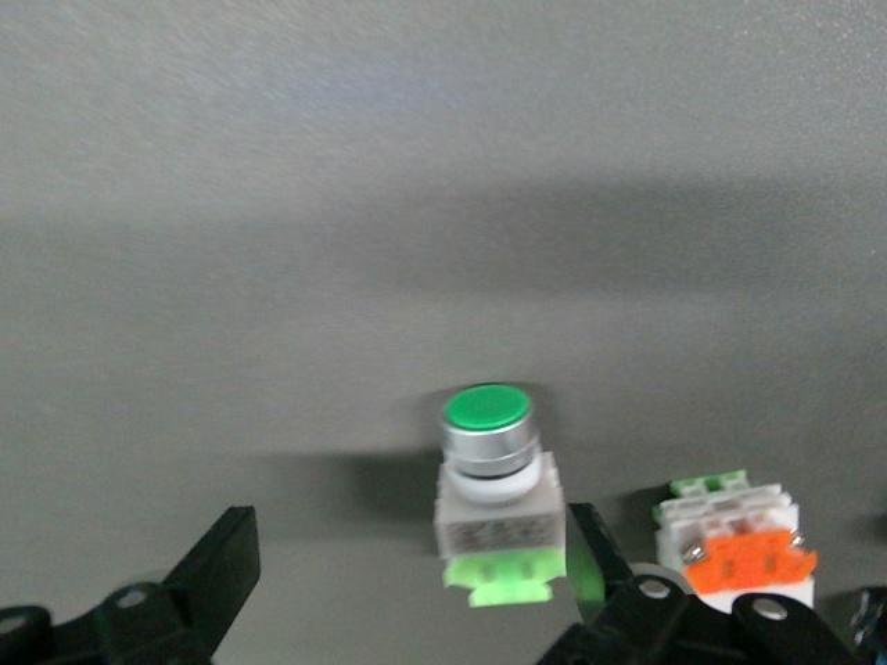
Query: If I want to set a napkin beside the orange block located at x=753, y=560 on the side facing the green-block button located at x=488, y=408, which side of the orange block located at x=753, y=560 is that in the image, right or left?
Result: left
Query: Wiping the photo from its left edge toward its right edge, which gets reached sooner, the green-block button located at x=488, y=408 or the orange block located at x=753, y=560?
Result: the green-block button
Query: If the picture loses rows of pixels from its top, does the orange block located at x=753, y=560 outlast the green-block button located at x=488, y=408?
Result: yes
